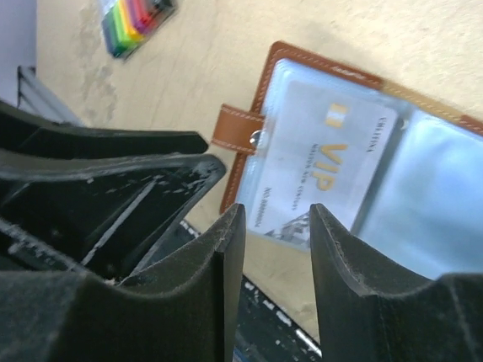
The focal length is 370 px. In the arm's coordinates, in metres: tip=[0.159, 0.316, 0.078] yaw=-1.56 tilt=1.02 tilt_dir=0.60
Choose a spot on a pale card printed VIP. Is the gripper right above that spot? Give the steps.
Pale card printed VIP: at (321, 167)
Where the gripper would land: (345, 195)
Offset right in the image: about -0.008 m
Offset up in the image: about 0.014 m
Image right, in the arm's axes = (cos(yaw), sin(yaw)) = (cos(-1.56), sin(-1.56)) = (0.011, -1.000)
Image up, in the arm's axes = (-sin(yaw), cos(yaw)) = (1.000, 0.011)
Move = offset right * image right + offset up * image up = -0.008 * (0.011, -1.000) + 0.014 * (1.000, 0.011) = (0.014, 0.008) m
Target = tip + move = (0.159, 0.316) + (0.014, 0.008) = (0.173, 0.324) m
Distance to move = sqrt(0.014^2 + 0.008^2) = 0.016 m
Lined up (within 0.02 m)? 0.016 < 0.02, so yes
